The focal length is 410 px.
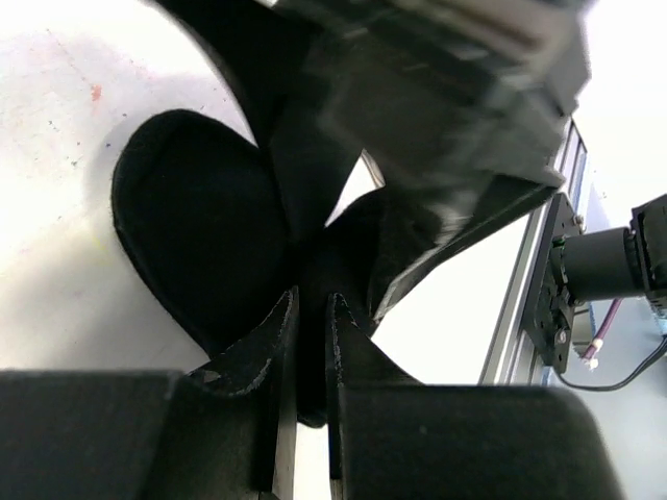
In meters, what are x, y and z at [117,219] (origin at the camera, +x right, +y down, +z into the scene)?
(-0.069, -0.011, 0.129)

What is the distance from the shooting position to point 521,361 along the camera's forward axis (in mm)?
311

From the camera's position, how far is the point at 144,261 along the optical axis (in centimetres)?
13.0

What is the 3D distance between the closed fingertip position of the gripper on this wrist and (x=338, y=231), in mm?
29

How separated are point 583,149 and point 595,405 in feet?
1.185

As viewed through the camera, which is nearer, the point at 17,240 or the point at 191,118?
the point at 17,240

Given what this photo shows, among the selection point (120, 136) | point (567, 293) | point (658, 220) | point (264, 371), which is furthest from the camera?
point (567, 293)

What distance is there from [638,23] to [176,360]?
605 millimetres

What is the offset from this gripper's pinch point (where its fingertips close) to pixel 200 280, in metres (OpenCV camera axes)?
(-0.037, -0.008, -0.015)

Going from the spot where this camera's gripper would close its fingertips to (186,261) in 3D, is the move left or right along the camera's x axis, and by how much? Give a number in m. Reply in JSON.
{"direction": "left", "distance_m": 0.042}

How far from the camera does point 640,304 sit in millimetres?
626

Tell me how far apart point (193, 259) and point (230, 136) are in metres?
0.049

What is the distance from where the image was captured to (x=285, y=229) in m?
0.158

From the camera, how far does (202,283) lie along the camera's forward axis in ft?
0.441

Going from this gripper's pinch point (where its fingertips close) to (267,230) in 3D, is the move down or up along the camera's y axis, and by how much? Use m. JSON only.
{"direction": "up", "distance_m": 0.026}

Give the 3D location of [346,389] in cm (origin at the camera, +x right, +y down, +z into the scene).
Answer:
(0.1, 1.1, 3.4)

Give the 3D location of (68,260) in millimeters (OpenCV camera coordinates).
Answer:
(-80, 3, 122)

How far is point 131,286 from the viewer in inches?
5.26

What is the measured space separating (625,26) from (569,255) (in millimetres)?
318

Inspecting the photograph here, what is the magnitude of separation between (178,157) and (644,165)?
657mm

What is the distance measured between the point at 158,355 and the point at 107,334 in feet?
0.058

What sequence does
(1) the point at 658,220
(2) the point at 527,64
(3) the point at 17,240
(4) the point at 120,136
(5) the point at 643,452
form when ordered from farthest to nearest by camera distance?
(5) the point at 643,452
(1) the point at 658,220
(4) the point at 120,136
(3) the point at 17,240
(2) the point at 527,64

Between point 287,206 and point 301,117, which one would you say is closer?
point 301,117

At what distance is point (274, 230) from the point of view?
6.07 inches

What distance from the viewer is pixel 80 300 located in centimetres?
12.3

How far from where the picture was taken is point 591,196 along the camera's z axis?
545 mm

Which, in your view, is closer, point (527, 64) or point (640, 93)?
point (527, 64)
